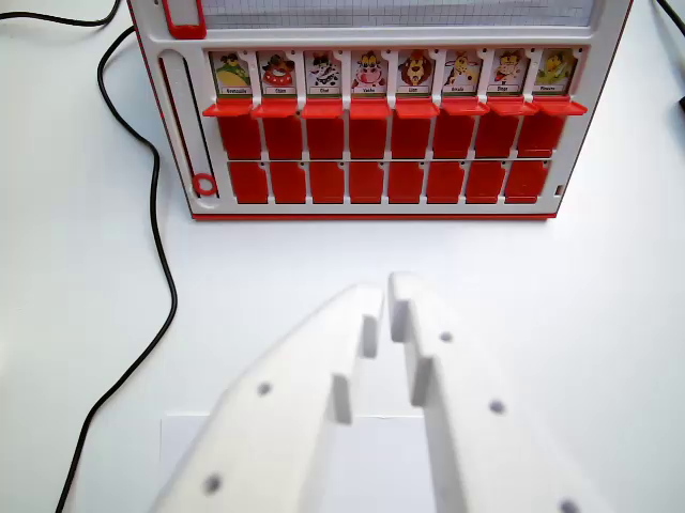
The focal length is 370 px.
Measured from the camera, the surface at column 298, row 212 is 12.1 inches away.
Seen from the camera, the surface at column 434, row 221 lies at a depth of 12.4 inches.
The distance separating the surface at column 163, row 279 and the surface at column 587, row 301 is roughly 13.2 inches.
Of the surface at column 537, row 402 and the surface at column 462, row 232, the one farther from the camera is the surface at column 462, row 232.
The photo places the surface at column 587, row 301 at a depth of 11.4 inches.
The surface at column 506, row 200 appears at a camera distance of 11.9 inches.
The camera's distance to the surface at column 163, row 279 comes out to 11.8 inches.
